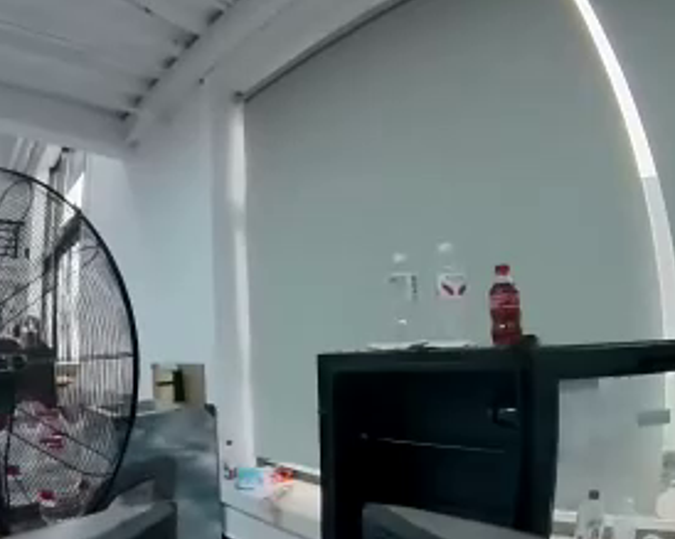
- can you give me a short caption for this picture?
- three bottles stand on top of a dark cabinet in front of a grey-green blind, with a big fan off to the left.
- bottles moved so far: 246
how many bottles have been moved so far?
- 246 bottles
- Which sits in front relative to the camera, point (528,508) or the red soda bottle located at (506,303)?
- Point (528,508)
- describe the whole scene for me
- it's an indoor space with a pale ceiling and a large grey-green panel or blind filling the background. two clear bottles and one with a red cap and dark red contents stand on a black open-fronted cabinet. a big round wire fan is on the left, with some colorful packaging low down near the middle.
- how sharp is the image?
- pretty soft and a bit blurry
